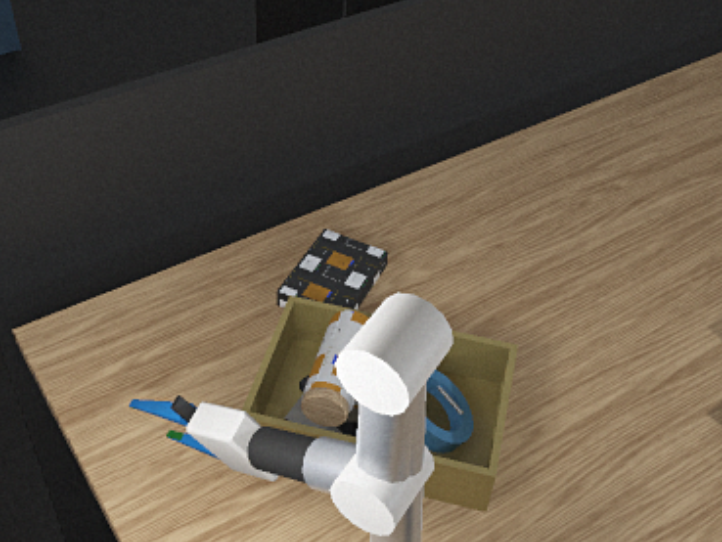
Q: Need depth of the spot at pixel (466, 447) from the camera.
A: 3.8 ft
Q: How much distance separates the camera from the jar located at (323, 378)?
A: 3.6 ft
Q: Need depth of the spot at pixel (239, 253) from the camera.
A: 4.6 ft
Q: Could you tell me how far apart the jar located at (323, 378) and the spot at pixel (278, 345) really are?
A: 0.4 ft
Q: How long would a straight line from the spot at pixel (466, 447) to the spot at pixel (574, 73) be?
A: 3.0 ft
